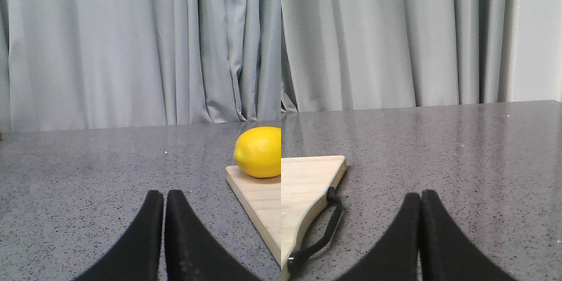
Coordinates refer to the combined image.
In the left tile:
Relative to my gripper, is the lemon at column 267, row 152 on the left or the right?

Right.

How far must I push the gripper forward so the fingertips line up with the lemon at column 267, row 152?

211 mm.

